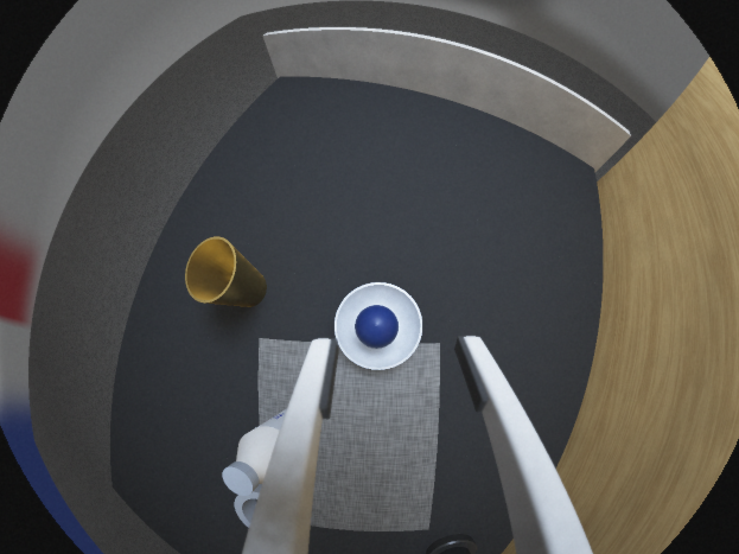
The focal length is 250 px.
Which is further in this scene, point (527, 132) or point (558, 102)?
point (527, 132)

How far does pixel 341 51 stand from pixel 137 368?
0.857 meters

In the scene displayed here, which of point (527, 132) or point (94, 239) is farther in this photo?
point (94, 239)

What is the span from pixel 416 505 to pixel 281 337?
348 millimetres

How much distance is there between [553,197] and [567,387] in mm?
367

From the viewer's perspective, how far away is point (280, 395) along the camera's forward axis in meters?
0.329

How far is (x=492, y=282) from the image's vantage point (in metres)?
0.360

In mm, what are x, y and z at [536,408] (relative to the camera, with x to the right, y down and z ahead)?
(270, 214, 302)

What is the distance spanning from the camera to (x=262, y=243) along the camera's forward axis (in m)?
0.395

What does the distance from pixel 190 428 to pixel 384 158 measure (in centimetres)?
62.2

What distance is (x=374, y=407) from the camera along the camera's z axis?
320 millimetres

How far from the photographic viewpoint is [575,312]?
0.337 meters

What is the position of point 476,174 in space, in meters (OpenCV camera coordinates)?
(0.200, -0.191, 0.413)

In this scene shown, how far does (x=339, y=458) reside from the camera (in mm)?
301

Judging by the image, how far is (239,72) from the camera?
1590mm

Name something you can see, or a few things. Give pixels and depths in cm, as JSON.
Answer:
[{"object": "cup", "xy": [217, 273], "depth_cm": 32.6}, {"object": "ball", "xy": [376, 326], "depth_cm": 29.1}, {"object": "bowl", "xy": [406, 325], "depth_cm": 34.3}, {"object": "bottle", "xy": [253, 457], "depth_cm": 16.6}]

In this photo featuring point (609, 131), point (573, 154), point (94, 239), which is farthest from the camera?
point (94, 239)

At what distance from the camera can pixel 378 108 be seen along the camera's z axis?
47.1 centimetres
